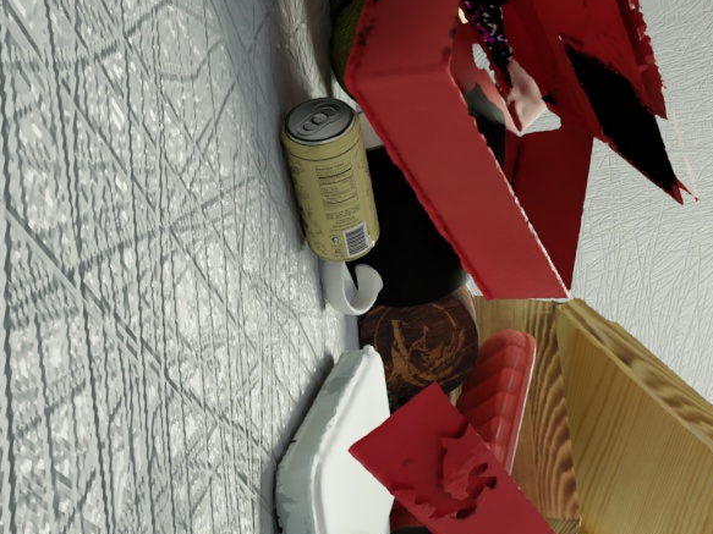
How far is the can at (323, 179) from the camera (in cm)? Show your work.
Opposite edges: (312, 99), (347, 262)
Real size ≈ 8.3 cm
Size in the image = sqrt((347 - 312)^2 + (262 - 99)^2) = 167 px
Focal length ≈ 1120 px
Depth = focal length * real size / size in the image = 1120 * 8.3 / 167 = 55.7 cm
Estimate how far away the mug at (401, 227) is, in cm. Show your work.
Opposite edges: (360, 116), (359, 316)
Real size ≈ 11.6 cm
Size in the image = sqrt((360 - 359)^2 + (316 - 116)^2) = 200 px
Depth = focal length * real size / size in the image = 1120 * 11.6 / 200 = 65.0 cm
